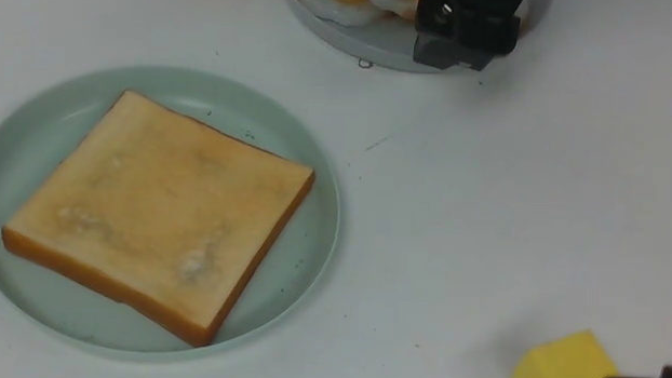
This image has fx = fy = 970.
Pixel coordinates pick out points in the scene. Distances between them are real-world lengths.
Please determine how far apart the spot at pixel <75, 124> and the spot at pixel <474, 292> are.
9.2 inches

Please determine how far apart the spot at pixel <593, 341> and the spot at pixel <646, 55> are.
10.4 inches

Please determine how far apart the spot at pixel <402, 318> and the spot at pixel <472, 37> are.
5.9 inches

From where the camera is, is the spot at pixel <646, 55> the more distant one compared to the spot at pixel <474, 292>? (Y/N)
Y

The spot at pixel <472, 37> is how far from the camera?
20.2 inches

